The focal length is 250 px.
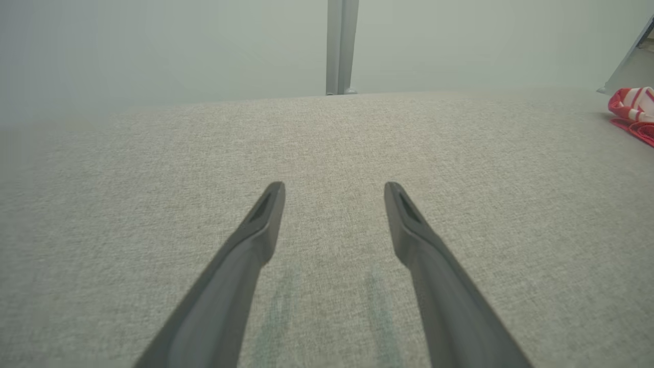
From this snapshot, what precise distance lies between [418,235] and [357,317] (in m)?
0.066

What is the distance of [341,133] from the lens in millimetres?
241

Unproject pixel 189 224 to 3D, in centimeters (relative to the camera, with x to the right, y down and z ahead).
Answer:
(-8.6, 2.9, 15.5)

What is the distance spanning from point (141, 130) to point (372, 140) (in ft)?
0.729

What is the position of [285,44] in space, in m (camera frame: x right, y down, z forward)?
(-0.088, -0.283, 0.525)

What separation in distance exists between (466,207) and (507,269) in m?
0.047

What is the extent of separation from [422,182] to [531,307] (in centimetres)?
9.8

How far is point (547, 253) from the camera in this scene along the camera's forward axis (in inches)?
5.98

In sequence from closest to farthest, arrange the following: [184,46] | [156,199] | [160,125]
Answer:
1. [156,199]
2. [160,125]
3. [184,46]

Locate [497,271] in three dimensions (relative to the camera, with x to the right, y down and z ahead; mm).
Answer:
(98, 54, 142)

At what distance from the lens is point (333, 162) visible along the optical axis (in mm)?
205

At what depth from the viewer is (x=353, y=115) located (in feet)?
0.901

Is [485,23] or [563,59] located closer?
[485,23]

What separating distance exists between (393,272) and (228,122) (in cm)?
20.9

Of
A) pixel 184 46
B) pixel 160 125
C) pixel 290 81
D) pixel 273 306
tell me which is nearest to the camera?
pixel 273 306

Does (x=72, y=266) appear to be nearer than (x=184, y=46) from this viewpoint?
Yes

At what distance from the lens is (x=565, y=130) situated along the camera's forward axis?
0.898 feet

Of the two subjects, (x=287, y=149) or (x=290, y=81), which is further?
(x=290, y=81)

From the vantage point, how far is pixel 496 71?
68.6 centimetres

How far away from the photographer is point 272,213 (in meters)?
0.090

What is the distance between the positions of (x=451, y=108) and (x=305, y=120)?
0.577 feet

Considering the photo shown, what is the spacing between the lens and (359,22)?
0.537 metres

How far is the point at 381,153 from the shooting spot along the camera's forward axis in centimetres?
21.9
